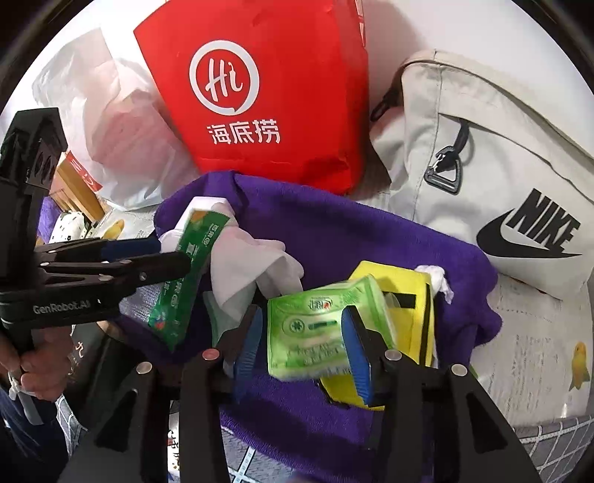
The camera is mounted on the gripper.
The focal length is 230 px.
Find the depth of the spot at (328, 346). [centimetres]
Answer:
Approx. 12.4 centimetres.
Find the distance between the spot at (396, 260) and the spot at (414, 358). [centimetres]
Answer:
Approx. 9.4 centimetres.
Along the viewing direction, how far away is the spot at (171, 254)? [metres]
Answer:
Approx. 0.131 metres.
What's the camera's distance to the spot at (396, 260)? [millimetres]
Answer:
Approx. 194 millimetres.
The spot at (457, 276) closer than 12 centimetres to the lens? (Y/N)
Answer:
N.
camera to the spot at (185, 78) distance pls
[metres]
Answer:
Approx. 0.165 metres.
